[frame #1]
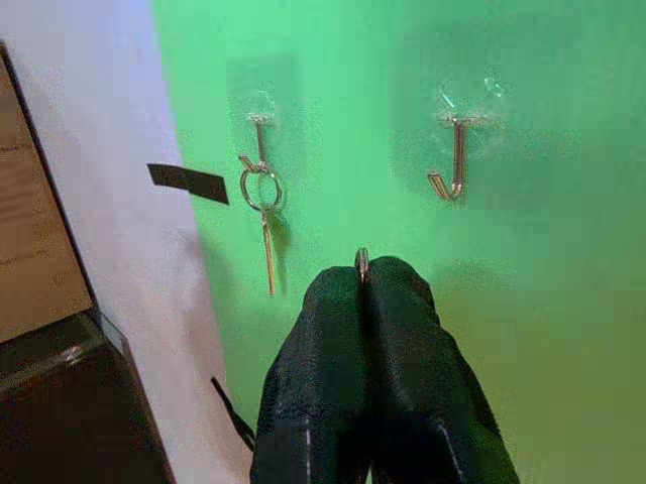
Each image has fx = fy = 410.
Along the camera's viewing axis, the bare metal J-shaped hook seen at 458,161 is 12cm out.
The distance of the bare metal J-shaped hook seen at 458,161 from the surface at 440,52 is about 3cm.
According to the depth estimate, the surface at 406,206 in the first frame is 14cm from the camera.
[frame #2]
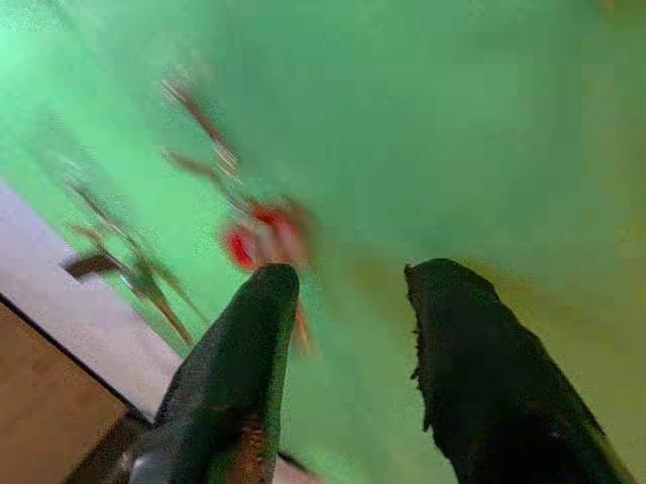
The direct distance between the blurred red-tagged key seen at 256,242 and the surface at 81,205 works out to 12cm.
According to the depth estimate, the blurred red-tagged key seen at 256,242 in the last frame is 14cm from the camera.
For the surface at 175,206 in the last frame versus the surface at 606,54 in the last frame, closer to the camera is the surface at 606,54 in the last frame.
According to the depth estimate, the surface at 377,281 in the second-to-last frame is 9cm from the camera.
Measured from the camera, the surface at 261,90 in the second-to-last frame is 18cm away.
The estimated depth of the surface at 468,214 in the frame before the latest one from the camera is 12cm.
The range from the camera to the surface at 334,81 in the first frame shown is 15cm.
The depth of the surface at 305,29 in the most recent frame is 8cm.
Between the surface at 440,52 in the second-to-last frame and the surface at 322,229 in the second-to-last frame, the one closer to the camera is the surface at 440,52 in the second-to-last frame.
